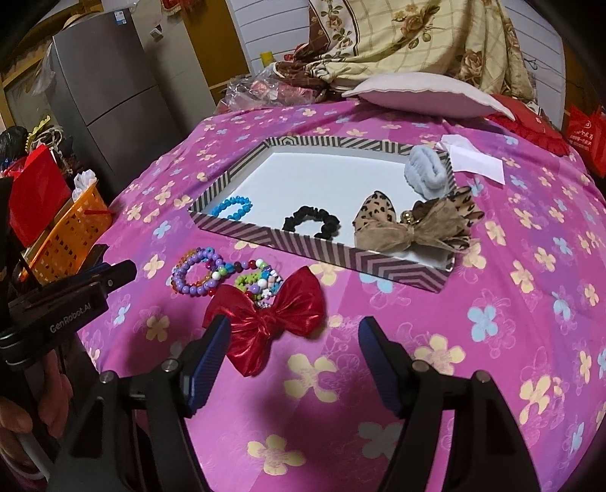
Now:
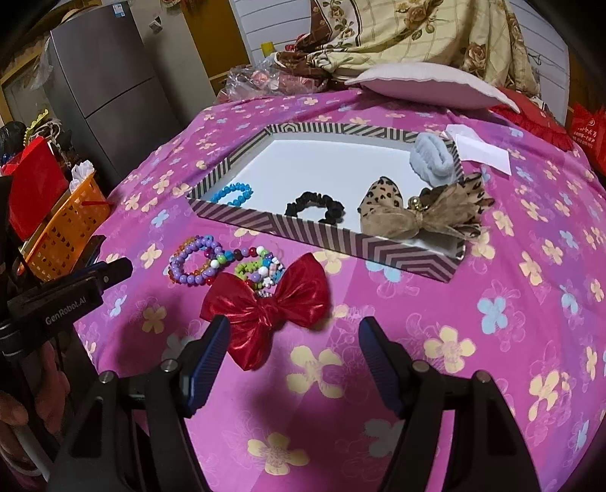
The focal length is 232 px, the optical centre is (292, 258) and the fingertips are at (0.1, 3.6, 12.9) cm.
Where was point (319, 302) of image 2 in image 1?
[315, 313]
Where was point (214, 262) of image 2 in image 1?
[215, 274]
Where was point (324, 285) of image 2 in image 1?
[319, 297]
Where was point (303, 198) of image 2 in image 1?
[300, 212]
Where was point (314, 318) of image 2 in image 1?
[309, 327]
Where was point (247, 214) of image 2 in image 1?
[246, 227]
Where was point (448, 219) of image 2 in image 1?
[438, 233]
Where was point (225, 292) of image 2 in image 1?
[226, 303]
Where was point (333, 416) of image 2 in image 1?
[328, 420]
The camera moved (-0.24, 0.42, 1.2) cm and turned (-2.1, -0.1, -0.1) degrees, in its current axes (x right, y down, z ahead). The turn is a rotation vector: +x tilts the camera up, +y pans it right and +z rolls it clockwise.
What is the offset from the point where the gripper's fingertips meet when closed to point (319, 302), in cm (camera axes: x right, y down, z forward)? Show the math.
Match in image 1: (315, 313)
Lens distortion: small
With the camera's turn undone = (315, 313) rotated by (2.1, 0.1, 0.1) degrees = (315, 304)
Parallax in x = 315 - 319 = -4 px, too small to triangulate
Depth: about 17.5 cm
Right of the camera = (x - centre x) * depth / focal length = (319 - 292) * 17.5 / 232 = 2.0 cm
Down from the camera = (y - centre y) * depth / focal length = (302 - 258) * 17.5 / 232 = 3.3 cm
From the fingertips = (right, down, depth) - fingertips = (2.0, 3.3, 17.5) - (0.1, 3.6, 12.9) = (1.9, -0.3, 4.6) cm
Between the fingers? no
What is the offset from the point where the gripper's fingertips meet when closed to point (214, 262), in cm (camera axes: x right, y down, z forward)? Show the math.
Match in image 1: (215, 274)
Lens distortion: small
With the camera's turn undone = (215, 274) rotated by (2.1, 0.1, 0.1) degrees = (216, 265)
Parallax in y = 265 - 262 = 3 px, too small to triangulate
Depth: about 23.4 cm
Right of the camera: about -8.2 cm
Down from the camera: about 0.4 cm
From the fingertips = (right, down, depth) - fingertips = (-8.2, 0.4, 23.4) - (0.1, 3.6, 12.9) = (-8.3, -3.2, 10.5) cm
Between the fingers? no
